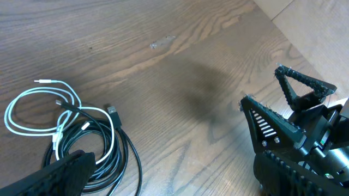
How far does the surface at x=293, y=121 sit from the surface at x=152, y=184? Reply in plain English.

I'd say 25.2 centimetres.

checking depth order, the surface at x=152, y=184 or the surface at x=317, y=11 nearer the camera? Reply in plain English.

the surface at x=152, y=184

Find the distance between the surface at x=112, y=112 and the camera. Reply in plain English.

It's about 31.3 centimetres away.

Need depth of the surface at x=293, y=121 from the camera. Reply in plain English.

Around 26.3 centimetres.

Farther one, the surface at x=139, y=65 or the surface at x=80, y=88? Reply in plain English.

The surface at x=139, y=65.

